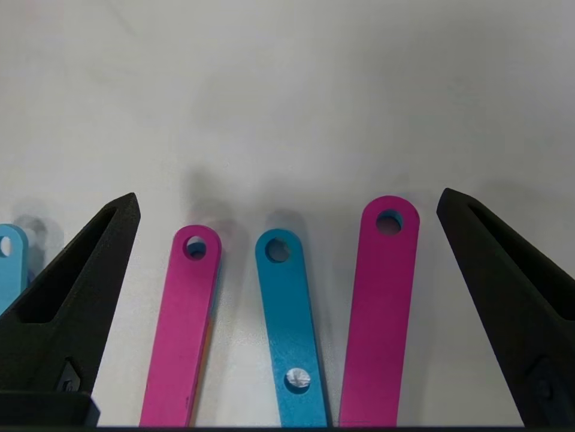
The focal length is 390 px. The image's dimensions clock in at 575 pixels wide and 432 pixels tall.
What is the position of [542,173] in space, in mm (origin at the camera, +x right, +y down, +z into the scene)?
(90, -15, 144)

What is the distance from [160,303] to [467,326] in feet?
0.378

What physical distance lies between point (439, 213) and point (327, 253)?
45 mm

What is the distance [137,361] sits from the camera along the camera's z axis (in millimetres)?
162

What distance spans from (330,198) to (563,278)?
80 mm

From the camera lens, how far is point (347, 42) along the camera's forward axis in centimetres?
15.3

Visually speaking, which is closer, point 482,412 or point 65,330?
point 65,330

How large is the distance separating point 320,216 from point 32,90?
143 mm

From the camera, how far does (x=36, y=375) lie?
6.5 centimetres

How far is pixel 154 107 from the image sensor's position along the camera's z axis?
163mm

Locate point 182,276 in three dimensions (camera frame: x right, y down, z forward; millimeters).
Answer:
(-41, 23, 148)

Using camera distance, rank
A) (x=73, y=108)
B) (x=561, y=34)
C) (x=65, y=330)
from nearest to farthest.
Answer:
(x=65, y=330) → (x=561, y=34) → (x=73, y=108)

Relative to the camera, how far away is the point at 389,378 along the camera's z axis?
0.451ft

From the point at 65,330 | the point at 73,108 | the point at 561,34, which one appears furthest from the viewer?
the point at 73,108

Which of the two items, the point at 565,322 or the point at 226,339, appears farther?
the point at 226,339

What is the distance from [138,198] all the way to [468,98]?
136 millimetres

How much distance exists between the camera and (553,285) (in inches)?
3.53

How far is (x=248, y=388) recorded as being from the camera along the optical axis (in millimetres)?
156

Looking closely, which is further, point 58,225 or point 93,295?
point 58,225

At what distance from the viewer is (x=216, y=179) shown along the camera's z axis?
0.159 meters

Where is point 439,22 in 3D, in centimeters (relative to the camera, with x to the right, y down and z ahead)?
(5.6, -7.2, 14.9)

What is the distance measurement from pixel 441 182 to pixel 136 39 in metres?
0.138

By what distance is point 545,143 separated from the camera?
0.144 meters
